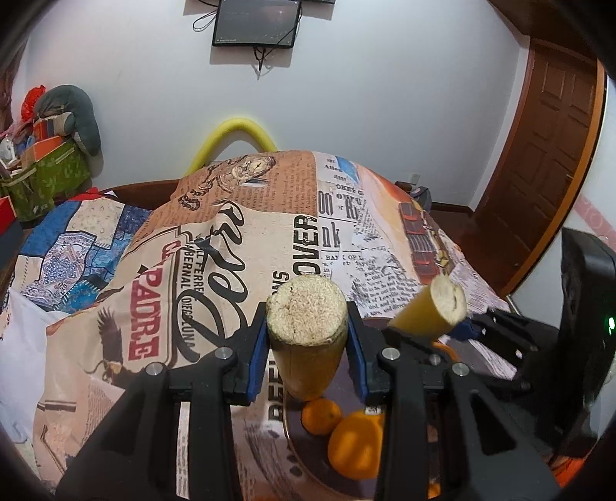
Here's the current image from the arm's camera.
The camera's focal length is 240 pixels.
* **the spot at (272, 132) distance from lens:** 1192 mm.
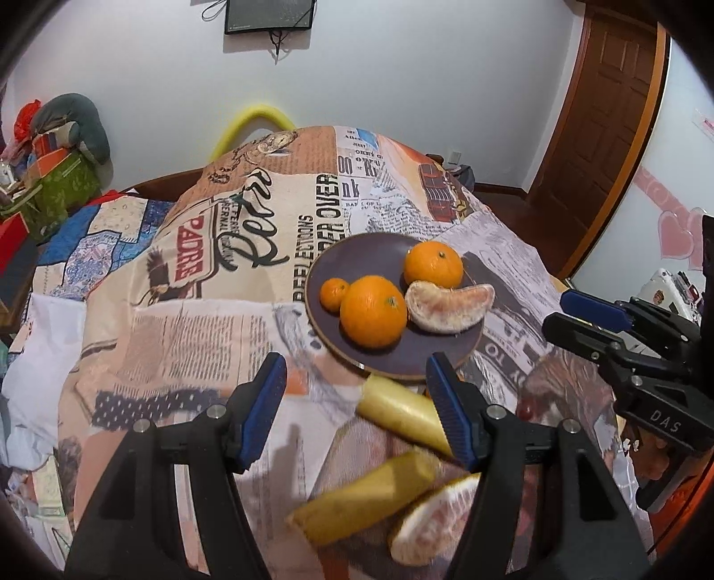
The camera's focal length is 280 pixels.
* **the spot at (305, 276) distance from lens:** 300 mm.
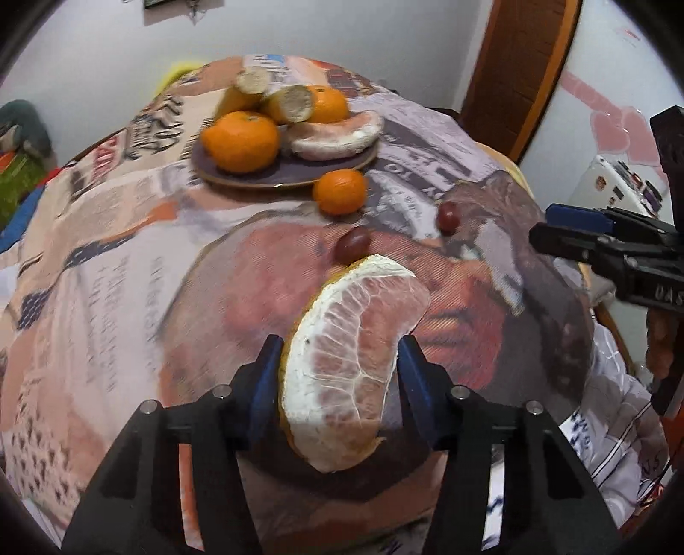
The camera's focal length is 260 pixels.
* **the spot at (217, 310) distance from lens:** 131 mm.
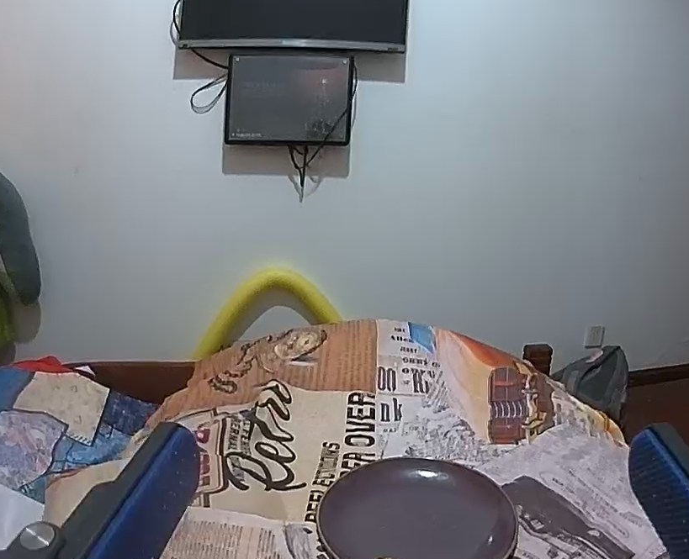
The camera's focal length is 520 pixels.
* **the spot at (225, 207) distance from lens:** 1655 mm.
